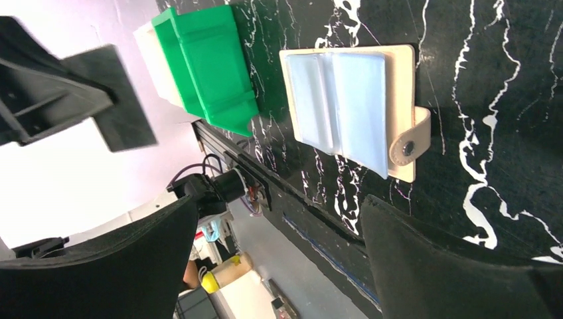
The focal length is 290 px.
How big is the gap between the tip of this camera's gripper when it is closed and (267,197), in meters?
0.41

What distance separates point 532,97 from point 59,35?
799 millimetres

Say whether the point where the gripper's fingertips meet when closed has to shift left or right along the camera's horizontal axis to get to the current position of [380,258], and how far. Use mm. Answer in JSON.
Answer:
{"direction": "right", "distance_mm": 42}

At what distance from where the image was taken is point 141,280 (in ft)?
0.29

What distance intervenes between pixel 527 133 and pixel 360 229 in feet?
0.67

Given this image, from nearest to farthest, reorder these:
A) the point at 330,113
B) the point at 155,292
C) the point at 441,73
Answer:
the point at 155,292
the point at 441,73
the point at 330,113

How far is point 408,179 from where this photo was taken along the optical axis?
0.747 ft

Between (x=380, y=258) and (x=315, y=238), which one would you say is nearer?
(x=380, y=258)

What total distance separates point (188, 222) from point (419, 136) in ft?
0.47

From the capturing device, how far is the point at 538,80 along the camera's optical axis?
0.448ft

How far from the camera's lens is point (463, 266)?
64 millimetres

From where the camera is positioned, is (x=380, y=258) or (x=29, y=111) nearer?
(x=380, y=258)

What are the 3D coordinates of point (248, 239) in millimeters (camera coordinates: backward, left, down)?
(-880, 102, 235)

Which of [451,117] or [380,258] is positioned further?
[451,117]

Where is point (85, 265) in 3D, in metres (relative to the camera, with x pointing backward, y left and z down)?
(-0.064, 0.044, 0.023)

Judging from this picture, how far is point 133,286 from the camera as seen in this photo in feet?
0.28

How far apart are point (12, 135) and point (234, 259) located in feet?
2.83

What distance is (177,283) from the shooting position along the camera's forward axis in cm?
11.8

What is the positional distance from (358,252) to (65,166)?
72.7cm

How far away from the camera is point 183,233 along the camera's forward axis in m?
0.12

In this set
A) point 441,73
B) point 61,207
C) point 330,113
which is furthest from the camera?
point 61,207

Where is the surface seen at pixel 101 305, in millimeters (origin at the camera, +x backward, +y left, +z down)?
(-69, 44, 35)

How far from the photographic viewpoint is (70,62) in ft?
0.77

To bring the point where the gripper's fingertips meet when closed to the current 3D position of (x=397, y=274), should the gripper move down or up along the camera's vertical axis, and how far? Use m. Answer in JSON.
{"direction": "down", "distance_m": 0.020}

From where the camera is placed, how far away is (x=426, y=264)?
8.1 centimetres

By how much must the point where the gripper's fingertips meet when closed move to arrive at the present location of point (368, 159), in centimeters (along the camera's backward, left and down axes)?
(-9.8, -7.6, -2.1)

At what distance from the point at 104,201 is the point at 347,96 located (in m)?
0.79
